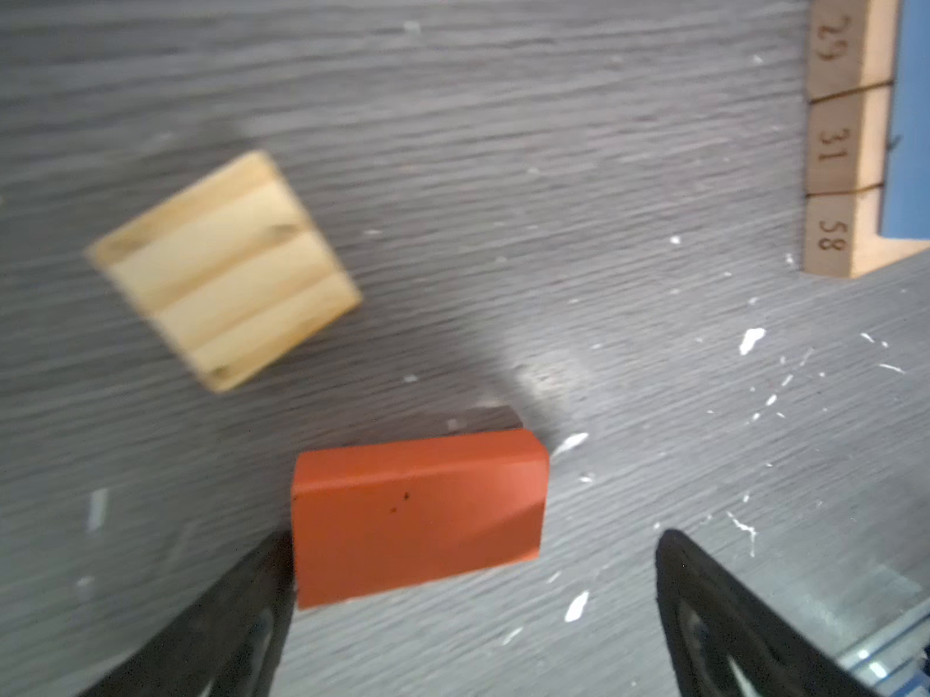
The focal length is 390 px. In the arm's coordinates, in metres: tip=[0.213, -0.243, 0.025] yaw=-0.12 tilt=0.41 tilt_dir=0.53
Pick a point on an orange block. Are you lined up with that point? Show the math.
Orange block: at (415, 513)
Going straight down, the gripper lands at: (465, 552)
Offset right in the picture ≈ -0.012 m
Offset up in the picture ≈ 0.013 m
Picture right, in the arm's axes = (cos(yaw), sin(yaw)) = (cos(-0.12), sin(-0.12)) = (0.993, -0.120)
Picture up, in the arm's axes = (-sin(yaw), cos(yaw)) = (0.120, 0.993)
Move = offset right · picture right + offset up · picture up = -0.012 · (0.993, -0.120) + 0.013 · (0.120, 0.993) = (-0.010, 0.014) m
New position = tip + move = (0.213, -0.243) + (-0.010, 0.014) = (0.203, -0.229) m
Length of the move = √((-0.010)² + 0.014²) = 0.017 m
Lined up (within 0.02 m)? 0.017 < 0.02, so yes
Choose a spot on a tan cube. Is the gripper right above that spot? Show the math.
Tan cube: at (225, 269)
Going straight down, the gripper lands at: (465, 552)
Offset right in the picture ≈ -0.043 m
Offset up in the picture ≈ 0.065 m
Picture right, in the arm's axes = (cos(yaw), sin(yaw)) = (cos(-0.12), sin(-0.12)) = (0.993, -0.120)
Picture up, in the arm's axes = (-sin(yaw), cos(yaw)) = (0.120, 0.993)
Move = offset right · picture right + offset up · picture up = -0.043 · (0.993, -0.120) + 0.065 · (0.120, 0.993) = (-0.035, 0.070) m
New position = tip + move = (0.213, -0.243) + (-0.035, 0.070) = (0.178, -0.173) m
Length of the move = √((-0.035)² + 0.070²) = 0.078 m
Lined up (within 0.02 m)? 0.078 ≥ 0.02, so no
